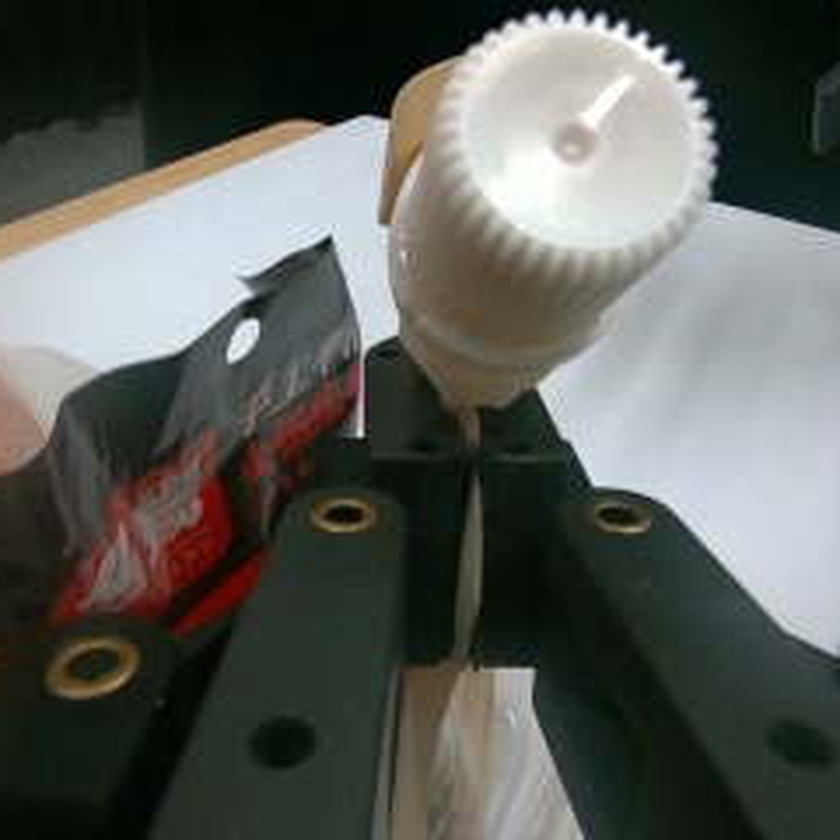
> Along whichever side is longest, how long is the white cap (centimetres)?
4.1 centimetres
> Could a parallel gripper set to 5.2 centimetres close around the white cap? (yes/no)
yes
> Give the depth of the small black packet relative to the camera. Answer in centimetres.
11.8 centimetres
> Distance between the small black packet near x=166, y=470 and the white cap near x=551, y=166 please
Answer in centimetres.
7.5 centimetres
